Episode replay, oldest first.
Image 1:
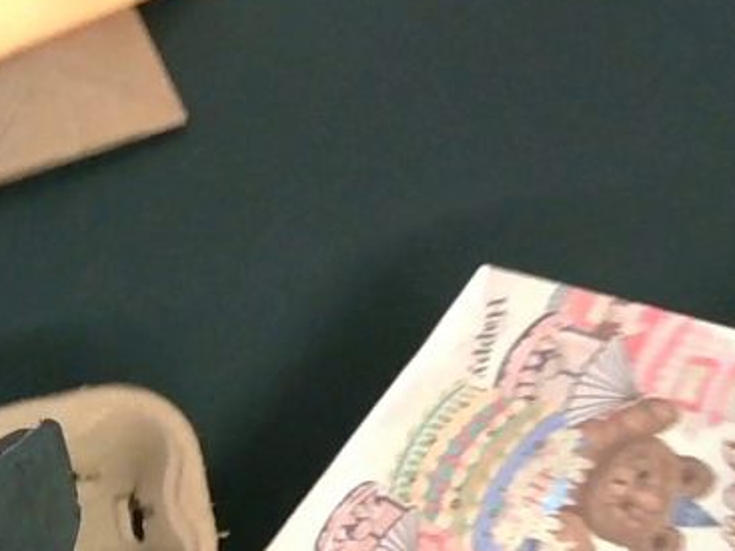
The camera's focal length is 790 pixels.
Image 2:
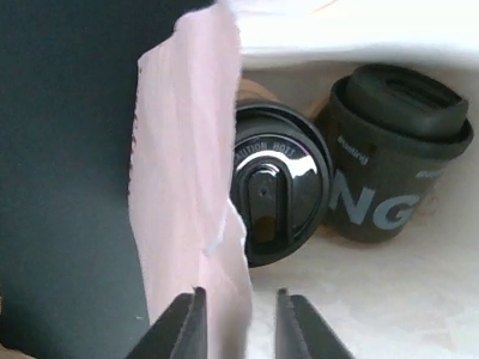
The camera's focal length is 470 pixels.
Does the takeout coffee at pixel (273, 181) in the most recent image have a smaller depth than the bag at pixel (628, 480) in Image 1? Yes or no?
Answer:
yes
